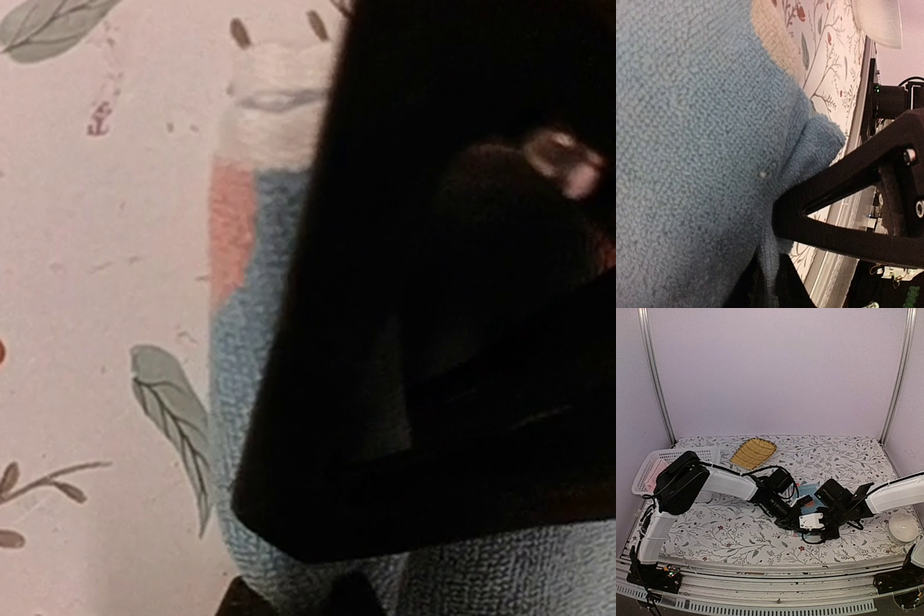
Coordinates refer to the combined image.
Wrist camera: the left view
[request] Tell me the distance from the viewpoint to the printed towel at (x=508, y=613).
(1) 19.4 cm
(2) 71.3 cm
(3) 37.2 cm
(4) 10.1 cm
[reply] 4
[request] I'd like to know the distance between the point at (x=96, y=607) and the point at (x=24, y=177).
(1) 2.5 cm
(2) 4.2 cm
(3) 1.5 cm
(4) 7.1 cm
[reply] 4
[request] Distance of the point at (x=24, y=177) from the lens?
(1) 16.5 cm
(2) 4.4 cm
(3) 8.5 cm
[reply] 3
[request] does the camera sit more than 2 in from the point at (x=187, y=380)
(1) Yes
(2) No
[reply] 1
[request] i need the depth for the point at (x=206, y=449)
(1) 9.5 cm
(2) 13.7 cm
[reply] 1
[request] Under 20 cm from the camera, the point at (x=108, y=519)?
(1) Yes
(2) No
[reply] 1
